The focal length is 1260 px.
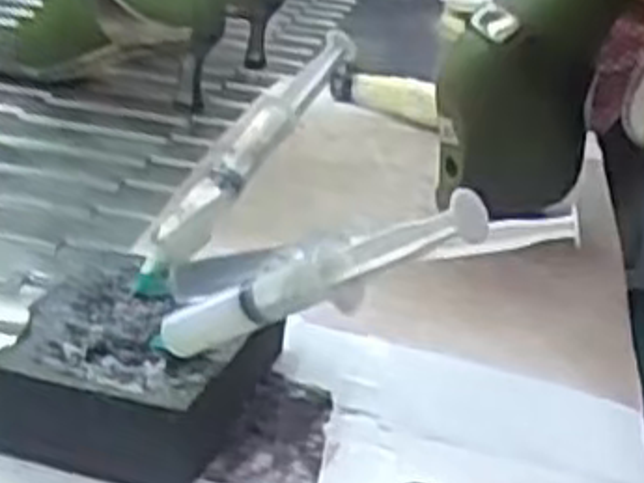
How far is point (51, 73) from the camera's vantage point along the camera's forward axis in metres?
1.12

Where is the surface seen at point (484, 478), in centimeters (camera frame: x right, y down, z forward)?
(6.0, 8.7, 46.3)

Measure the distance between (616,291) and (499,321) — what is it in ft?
0.28

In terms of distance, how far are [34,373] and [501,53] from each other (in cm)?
34.3

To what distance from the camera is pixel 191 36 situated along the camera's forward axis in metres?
1.04

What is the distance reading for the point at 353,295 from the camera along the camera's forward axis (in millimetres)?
394

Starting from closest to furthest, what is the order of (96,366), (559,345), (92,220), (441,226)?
(441,226)
(96,366)
(559,345)
(92,220)

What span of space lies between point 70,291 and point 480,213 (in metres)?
0.18

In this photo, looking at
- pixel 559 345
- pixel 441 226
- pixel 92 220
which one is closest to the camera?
pixel 441 226

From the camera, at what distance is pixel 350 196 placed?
770 mm

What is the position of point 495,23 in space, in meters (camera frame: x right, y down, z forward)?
(0.090, -0.113, 0.675)

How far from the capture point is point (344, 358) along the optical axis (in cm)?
52.7

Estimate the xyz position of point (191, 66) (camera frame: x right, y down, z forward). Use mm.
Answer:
(-112, -149, 1089)

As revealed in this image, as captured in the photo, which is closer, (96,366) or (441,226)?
(441,226)

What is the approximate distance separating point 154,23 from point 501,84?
0.46 meters

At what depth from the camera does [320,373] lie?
51.6 cm

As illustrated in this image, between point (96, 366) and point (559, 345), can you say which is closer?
point (96, 366)

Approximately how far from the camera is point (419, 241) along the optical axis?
370mm

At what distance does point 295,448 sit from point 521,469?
0.278 feet

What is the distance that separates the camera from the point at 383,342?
0.55m

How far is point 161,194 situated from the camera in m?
0.90

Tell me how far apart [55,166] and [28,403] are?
0.51 m

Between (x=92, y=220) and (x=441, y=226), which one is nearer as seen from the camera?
(x=441, y=226)
